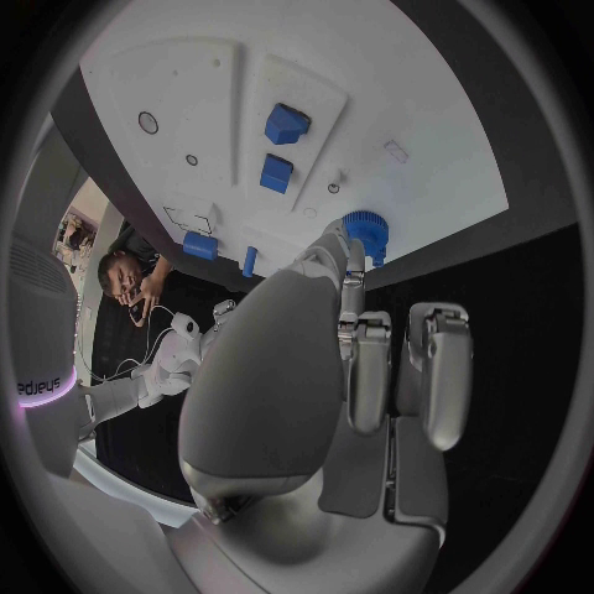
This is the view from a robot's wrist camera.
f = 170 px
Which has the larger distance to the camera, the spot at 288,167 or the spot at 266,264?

the spot at 266,264

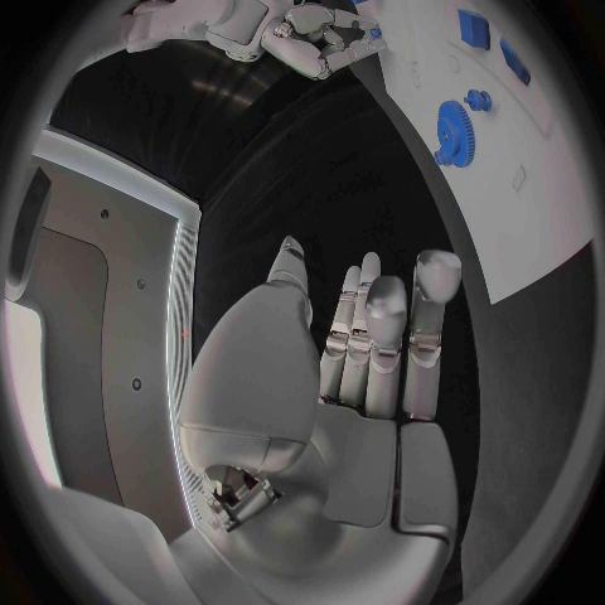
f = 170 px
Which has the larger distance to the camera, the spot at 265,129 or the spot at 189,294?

the spot at 189,294

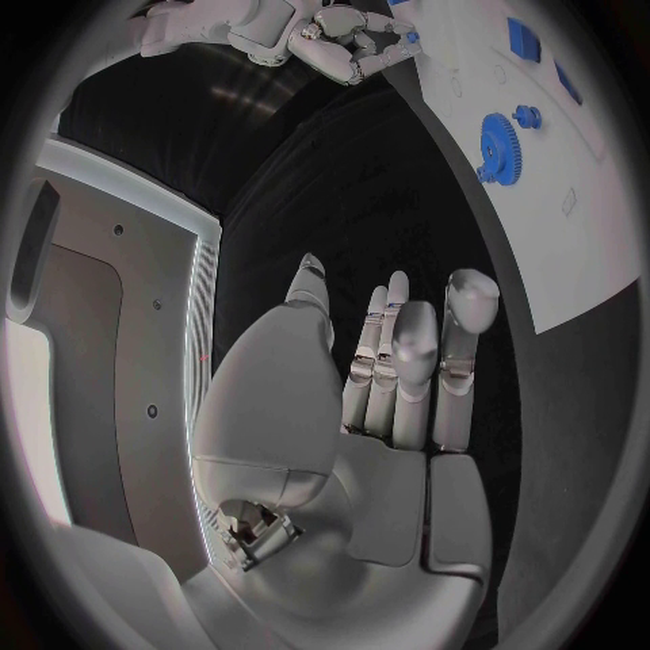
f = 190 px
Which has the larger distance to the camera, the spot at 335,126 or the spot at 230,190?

the spot at 230,190

